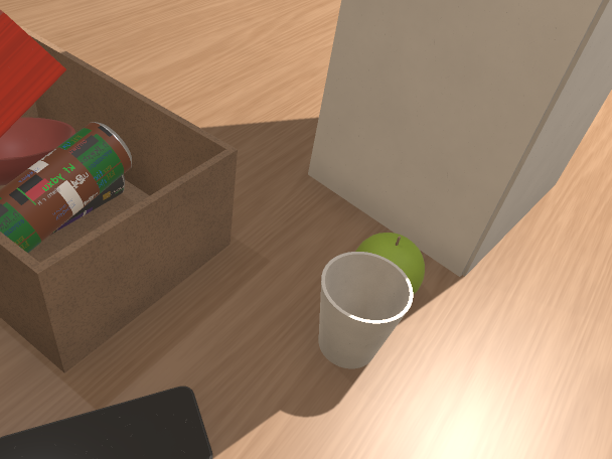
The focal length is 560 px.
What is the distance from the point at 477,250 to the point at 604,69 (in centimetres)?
21.0

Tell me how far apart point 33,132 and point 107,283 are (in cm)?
24.3

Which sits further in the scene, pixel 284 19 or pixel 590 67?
pixel 284 19

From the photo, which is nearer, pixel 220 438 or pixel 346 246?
pixel 220 438

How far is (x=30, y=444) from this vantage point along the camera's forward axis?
39.2 cm

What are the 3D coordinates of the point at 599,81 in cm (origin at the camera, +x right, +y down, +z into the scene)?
(28.9, -14.6, 54.9)

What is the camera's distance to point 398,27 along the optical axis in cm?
50.6

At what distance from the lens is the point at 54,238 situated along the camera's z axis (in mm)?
540

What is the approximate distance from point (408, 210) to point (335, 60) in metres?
0.17

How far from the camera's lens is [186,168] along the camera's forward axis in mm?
539

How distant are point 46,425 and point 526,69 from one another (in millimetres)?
456

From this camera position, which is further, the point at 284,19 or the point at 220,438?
the point at 284,19

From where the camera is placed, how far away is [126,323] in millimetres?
483

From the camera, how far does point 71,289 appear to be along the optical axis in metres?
0.40

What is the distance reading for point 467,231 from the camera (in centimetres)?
55.6

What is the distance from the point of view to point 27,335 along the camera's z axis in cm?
45.1

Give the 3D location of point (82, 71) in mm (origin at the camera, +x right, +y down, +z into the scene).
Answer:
(-225, -158, 559)
